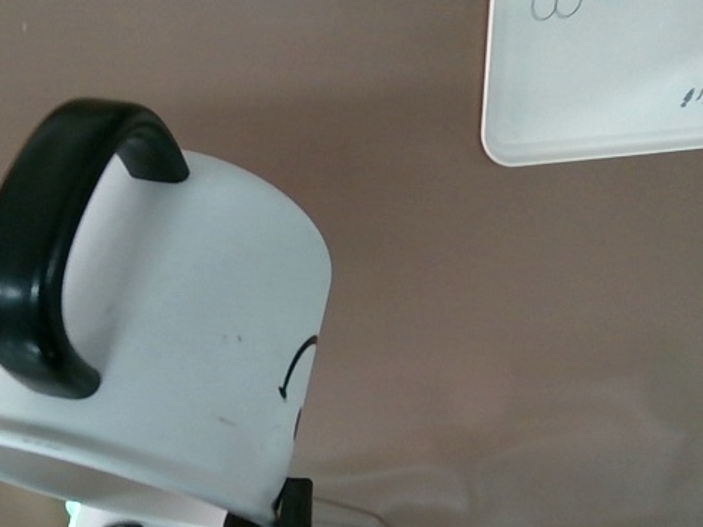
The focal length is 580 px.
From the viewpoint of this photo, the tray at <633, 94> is 53.6 cm away.
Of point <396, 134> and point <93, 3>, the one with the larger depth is point <396, 134>.
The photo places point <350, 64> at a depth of 48.9 cm.
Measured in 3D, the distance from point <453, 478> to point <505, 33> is 53.2 cm.
